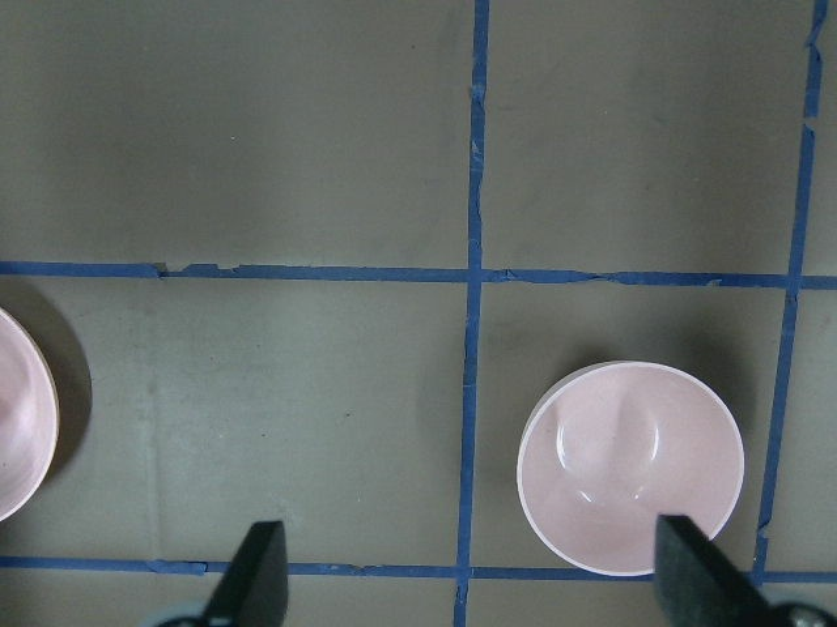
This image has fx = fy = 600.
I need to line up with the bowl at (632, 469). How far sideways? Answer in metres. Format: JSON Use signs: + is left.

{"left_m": -0.149}

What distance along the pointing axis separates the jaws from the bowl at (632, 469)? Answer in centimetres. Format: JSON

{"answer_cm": 29.7}

